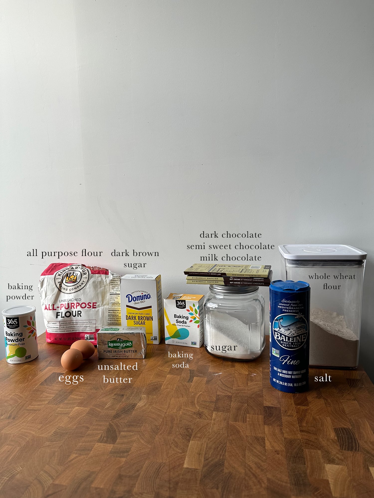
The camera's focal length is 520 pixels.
distance camera the white container lid at (321, 252)
Reply in plain English. -> Relative to the camera, the white container lid at (321, 252) sits at a depth of 101.0cm.
The glass jar of sugar at (233, 322) from the white container lid at (321, 252), distance? Reply in plain English. -> The vector from the glass jar of sugar at (233, 322) to the white container lid at (321, 252) has a length of 21.9cm.
Hey, which is nearer the camera, the clear food storage container at (329, 298) or the king arthur baking company flour bag at (77, 301)? Reply in plain English. -> Measured from the camera, the closer of the clear food storage container at (329, 298) and the king arthur baking company flour bag at (77, 301) is the clear food storage container.
Of the la baleine salt canister at (289, 335) and the glass jar of sugar at (233, 322), which sits deeper in the scene? Reply in plain English. -> Comparing the la baleine salt canister at (289, 335) with the glass jar of sugar at (233, 322), the object at greater depth is the glass jar of sugar.
Does the point at (105, 154) or the point at (125, 377) sit farther from the camera? Reply in plain English. -> Comparing the point at (125, 377) and the point at (105, 154), the more distant object is the point at (105, 154).
How far does the camera sit from the point at (325, 5)? Reply in plain English. -> Along the camera's viewing axis, the point at (325, 5) is 107.1cm out.
